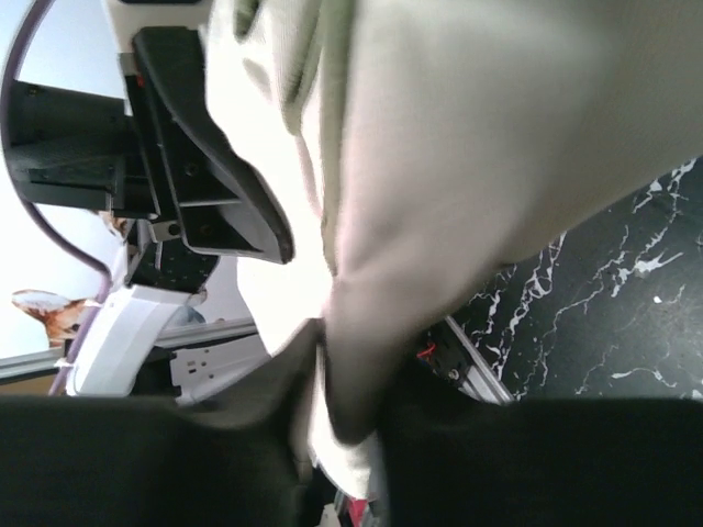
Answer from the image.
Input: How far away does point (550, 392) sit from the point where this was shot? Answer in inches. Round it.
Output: Depth: 17 in.
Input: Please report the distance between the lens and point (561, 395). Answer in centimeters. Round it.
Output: Roughly 41 cm.
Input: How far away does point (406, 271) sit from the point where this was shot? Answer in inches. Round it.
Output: Looks like 4 in.
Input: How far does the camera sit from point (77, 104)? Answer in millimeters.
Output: I'd say 250 mm.
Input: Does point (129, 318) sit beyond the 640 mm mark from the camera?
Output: Nope
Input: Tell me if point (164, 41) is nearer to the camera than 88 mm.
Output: Nope
